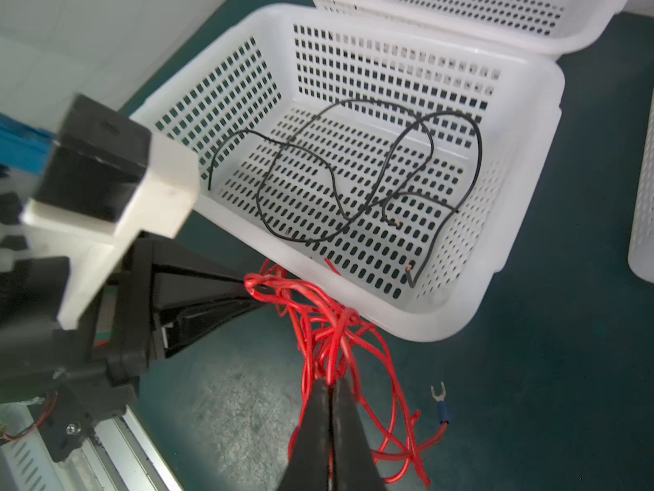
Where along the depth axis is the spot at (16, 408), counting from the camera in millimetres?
334 mm.
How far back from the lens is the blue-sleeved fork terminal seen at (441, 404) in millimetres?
248 mm.
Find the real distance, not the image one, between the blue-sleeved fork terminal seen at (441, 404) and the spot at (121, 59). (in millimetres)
699 mm.
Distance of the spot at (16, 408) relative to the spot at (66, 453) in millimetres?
98 mm.
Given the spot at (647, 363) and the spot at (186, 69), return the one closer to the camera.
The spot at (647, 363).
